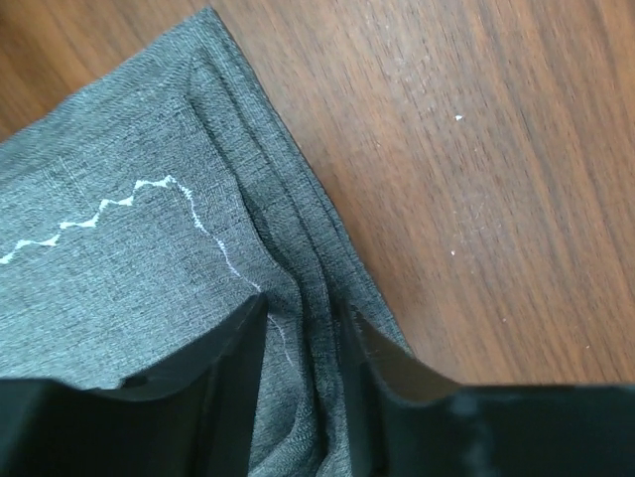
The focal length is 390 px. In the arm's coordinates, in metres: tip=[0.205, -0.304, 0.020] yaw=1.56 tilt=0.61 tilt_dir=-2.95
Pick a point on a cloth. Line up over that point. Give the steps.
Cloth: pixel (162, 199)
Spot straight below the gripper: (302, 305)
Gap right in the image: about -0.052 m
Gap up in the image: about 0.039 m
Image right, in the arm's axes = (cos(yaw), sin(yaw)) = (cos(1.56), sin(1.56)) = (0.011, 1.000)
Image up, in the arm's axes = (-sin(yaw), cos(yaw)) = (-1.000, 0.011)
Move = gap right * image right + gap up * image up = -0.052 * (0.011, 1.000) + 0.039 * (-1.000, 0.011) = (-0.040, -0.052) m
New position = tip + move = (0.205, -0.304) + (-0.040, -0.052) = (0.165, -0.356) m
Length of the move = sqrt((-0.040)^2 + (-0.052)^2) = 0.066 m
Lined up to begin with (within 0.02 m)? 0.066 >= 0.02, so no
